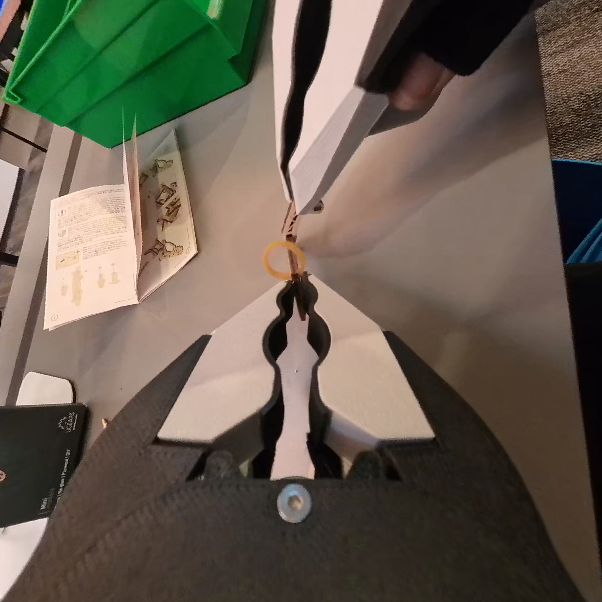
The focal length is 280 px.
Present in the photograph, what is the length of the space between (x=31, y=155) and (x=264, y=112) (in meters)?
5.313

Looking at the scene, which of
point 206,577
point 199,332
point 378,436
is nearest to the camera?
point 206,577

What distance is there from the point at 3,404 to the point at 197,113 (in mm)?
495

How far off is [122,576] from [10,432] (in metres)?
0.290

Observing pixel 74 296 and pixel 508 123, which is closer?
pixel 508 123

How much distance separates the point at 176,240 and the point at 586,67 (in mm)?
1042

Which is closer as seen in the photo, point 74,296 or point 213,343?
point 213,343

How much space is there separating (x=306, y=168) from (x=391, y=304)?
0.074 m

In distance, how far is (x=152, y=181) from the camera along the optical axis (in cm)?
29.5

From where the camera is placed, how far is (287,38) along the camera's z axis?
0.105m

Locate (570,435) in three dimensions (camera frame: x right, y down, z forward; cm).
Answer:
(9.3, 4.7, 9.7)

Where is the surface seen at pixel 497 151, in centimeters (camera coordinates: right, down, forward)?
(8.8, -6.7, 13.0)

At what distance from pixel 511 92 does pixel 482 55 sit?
0.063 meters

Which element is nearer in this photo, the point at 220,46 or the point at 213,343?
the point at 213,343

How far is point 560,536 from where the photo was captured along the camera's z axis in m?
0.093

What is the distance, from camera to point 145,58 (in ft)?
0.750

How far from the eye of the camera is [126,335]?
0.264 meters

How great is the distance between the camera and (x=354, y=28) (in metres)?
0.079

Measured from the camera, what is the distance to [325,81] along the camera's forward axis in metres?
0.093

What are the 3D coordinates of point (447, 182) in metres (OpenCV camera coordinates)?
(0.070, -0.057, 0.138)

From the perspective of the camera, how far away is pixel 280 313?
10.4 cm

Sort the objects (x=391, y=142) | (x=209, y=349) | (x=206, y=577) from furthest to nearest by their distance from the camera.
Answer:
(x=391, y=142), (x=209, y=349), (x=206, y=577)

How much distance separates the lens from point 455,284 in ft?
0.416
